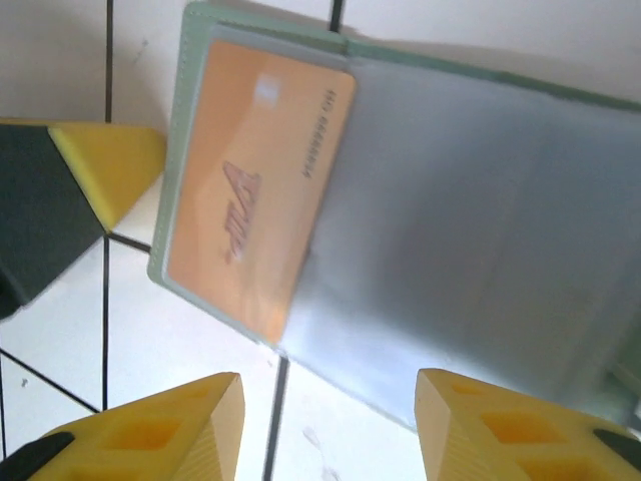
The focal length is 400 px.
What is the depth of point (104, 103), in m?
0.168
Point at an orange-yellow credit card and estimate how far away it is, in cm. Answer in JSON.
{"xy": [272, 110], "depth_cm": 12.6}
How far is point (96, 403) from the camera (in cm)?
20.9
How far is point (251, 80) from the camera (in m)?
0.128
